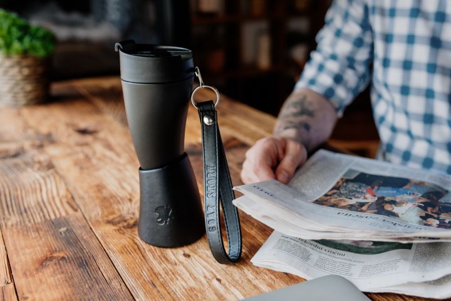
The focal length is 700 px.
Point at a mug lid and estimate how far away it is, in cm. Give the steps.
Pixel: (154, 63)
Opposite edges: (119, 59), (193, 66)
Span in the image = √((193 - 119)² + (66 - 59)²) = 74 px
Physical span ≈ 7.2 cm
Depth = focal length × physical span / span in the image = 700 × 7.2 / 74 = 68.1 cm
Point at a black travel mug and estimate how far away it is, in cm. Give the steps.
Pixel: (162, 142)
Opposite edges: (151, 46), (173, 245)
Span in the image = √((173 - 151)² + (245 - 46)²) = 200 px
Physical span ≈ 20.3 cm
Depth = focal length × physical span / span in the image = 700 × 20.3 / 200 = 71.0 cm
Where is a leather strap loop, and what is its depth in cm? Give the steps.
Pixel: (217, 189)
Opposite edges: (206, 101), (227, 262)
Span in the image = √((227 - 206)² + (262 - 101)²) = 162 px
Physical span ≈ 16.5 cm
Depth = focal length × physical span / span in the image = 700 × 16.5 / 162 = 71.3 cm
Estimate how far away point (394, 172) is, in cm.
84.5
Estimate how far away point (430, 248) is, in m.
0.693
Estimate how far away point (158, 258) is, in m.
0.726
